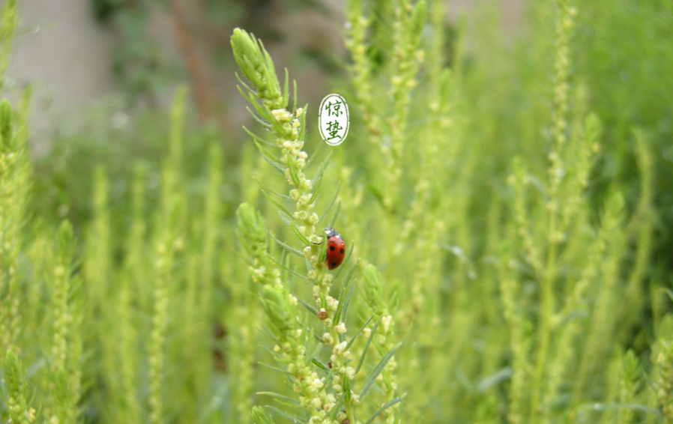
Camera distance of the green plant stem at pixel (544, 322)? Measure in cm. roughly 20.5 cm
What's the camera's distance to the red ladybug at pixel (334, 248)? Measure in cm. roughly 11.4 cm
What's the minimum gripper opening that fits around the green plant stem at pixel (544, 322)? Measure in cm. roughly 0.3 cm
